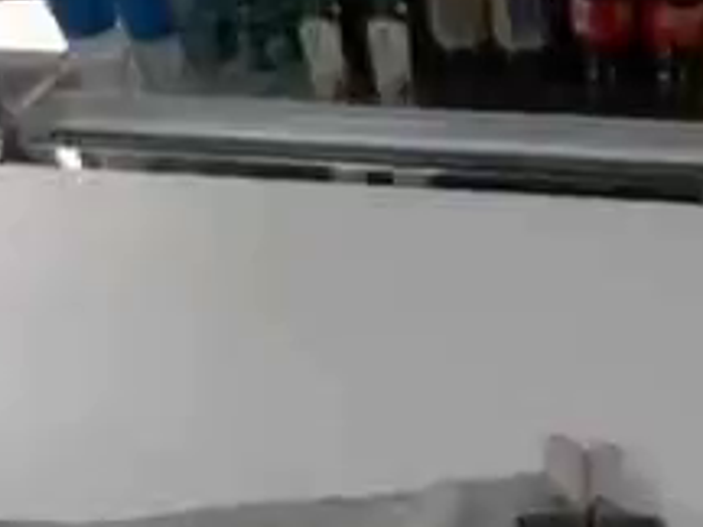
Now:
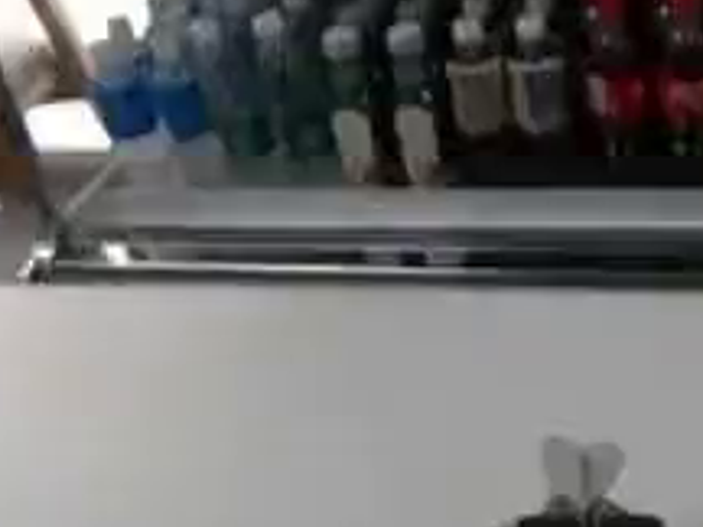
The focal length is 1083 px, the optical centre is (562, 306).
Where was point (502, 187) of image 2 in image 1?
[476, 109]
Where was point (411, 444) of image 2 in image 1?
[378, 371]
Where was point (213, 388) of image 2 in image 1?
[154, 299]
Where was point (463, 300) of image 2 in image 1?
[435, 213]
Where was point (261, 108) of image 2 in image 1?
[226, 11]
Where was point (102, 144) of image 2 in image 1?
[55, 45]
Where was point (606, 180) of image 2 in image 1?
[585, 107]
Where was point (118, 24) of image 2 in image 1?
out of view
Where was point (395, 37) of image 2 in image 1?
out of view
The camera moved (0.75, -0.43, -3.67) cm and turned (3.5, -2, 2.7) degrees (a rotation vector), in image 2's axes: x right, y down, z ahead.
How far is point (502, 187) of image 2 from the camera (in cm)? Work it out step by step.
Match in image 1: (476, 109)
Lens distortion: small
Without the rotation = (476, 109) rotated by (-3.5, 2, -2.7) degrees = (507, 180)
Shift in y = 180 - 187 = -7 px, too small to triangulate
Depth by eye ~ 119.7 cm
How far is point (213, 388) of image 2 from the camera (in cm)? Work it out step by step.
Match in image 1: (154, 299)
Lens distortion: small
Without the rotation = (154, 299) rotated by (-3.5, 2, -2.7) degrees = (198, 383)
Shift in x = 198 - 213 = -15 px
Pixels from centre = 198 - 562 = -364 px
Depth = (focal length * move right - pixels from centre * move ahead) / shift = (1083 * 0.75 - (-364) * (-3.67)) / (-15) = (812.25 - 1335.88) / (-15) = -523.63 / (-15) = 34.9 cm
